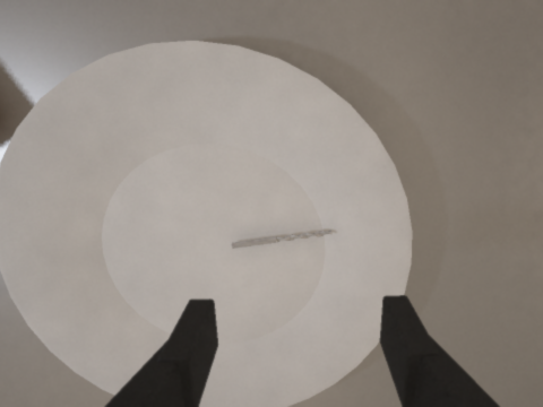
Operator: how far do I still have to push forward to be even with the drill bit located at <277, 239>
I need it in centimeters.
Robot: Roughly 8.0 centimeters
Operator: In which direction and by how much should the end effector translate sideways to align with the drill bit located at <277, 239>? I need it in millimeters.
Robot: 13 millimeters left
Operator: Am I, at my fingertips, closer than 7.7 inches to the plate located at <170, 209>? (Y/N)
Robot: Y
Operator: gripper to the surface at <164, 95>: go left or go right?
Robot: Left
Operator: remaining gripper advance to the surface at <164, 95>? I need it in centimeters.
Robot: Roughly 7.3 centimeters
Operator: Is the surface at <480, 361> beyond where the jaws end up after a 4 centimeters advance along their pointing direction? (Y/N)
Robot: Y
